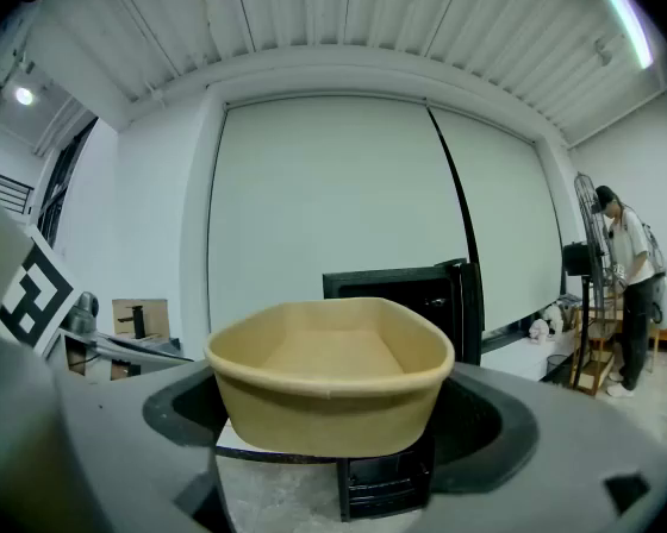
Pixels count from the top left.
### What is the Euclidean distance between the point at x=216, y=254 and the point at x=270, y=227? (in cm)
39.4

### How long would a straight line from the point at x=219, y=301 to the point at x=378, y=126 be? (in cm)
166.5

### Not the pixel distance, the real one: how far is the point at x=455, y=146 from the point at x=229, y=209? (in cm)
180.7

### Please tell me the depth of the point at x=229, y=209 as seen from the camera. (in cm)
104.7

### Is the point at x=178, y=227 more distant from the camera than 60 cm? True or false?
true

### So which is further, the point at x=455, y=146 or the point at x=219, y=301?
point at x=455, y=146

